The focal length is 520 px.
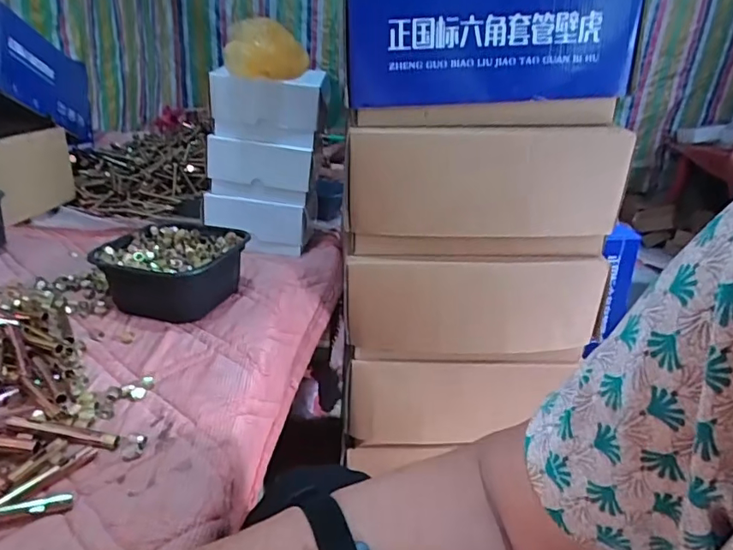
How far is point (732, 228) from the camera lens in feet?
0.745

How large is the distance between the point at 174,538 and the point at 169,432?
113mm

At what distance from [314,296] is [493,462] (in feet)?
1.585

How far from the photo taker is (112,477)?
0.411 m

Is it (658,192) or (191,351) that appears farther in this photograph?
(658,192)

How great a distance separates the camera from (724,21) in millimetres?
2289

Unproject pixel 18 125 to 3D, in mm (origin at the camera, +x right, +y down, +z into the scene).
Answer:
(-671, -288, 985)

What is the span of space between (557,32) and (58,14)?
1512mm

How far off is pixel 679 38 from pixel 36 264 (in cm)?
258.4

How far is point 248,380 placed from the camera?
0.549m

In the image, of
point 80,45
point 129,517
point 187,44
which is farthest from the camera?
point 187,44

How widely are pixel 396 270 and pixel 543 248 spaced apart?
213 mm

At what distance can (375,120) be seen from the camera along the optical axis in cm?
70.6

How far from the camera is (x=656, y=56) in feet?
7.208

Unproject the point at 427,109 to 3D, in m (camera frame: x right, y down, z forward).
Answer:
(0.082, -0.224, 0.710)

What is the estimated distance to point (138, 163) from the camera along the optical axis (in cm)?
117.5

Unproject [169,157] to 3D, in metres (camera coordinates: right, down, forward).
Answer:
(-0.451, -0.270, 1.183)

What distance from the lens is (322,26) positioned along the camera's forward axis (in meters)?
2.283

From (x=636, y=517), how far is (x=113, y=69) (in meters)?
2.055

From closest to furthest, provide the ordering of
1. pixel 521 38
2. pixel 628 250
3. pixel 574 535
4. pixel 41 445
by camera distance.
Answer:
pixel 574 535 → pixel 41 445 → pixel 521 38 → pixel 628 250

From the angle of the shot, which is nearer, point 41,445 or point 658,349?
point 658,349

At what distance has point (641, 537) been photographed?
0.272 meters

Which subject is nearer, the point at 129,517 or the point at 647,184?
the point at 129,517
